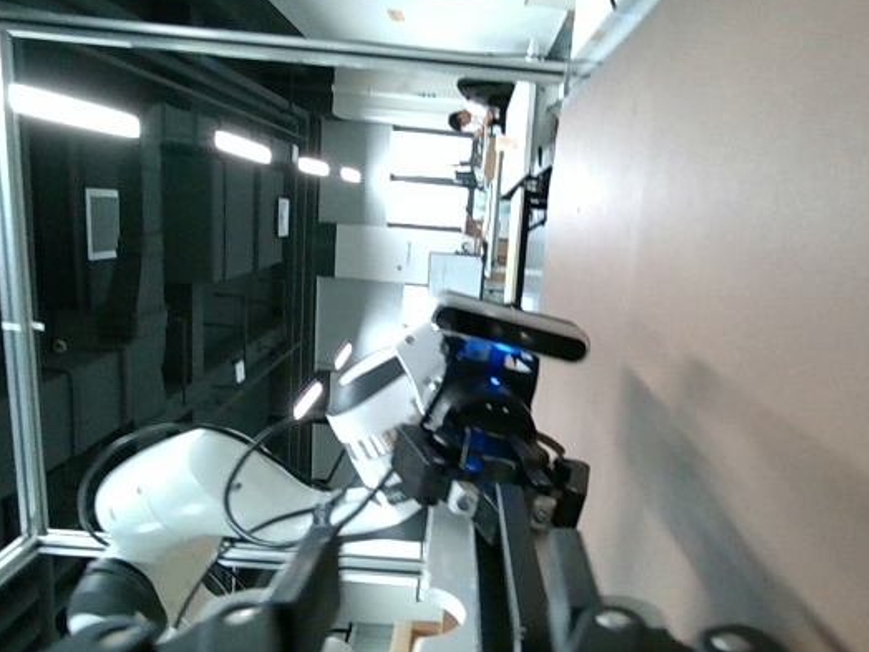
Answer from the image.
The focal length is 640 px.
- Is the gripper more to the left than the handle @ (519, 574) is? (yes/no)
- Yes.
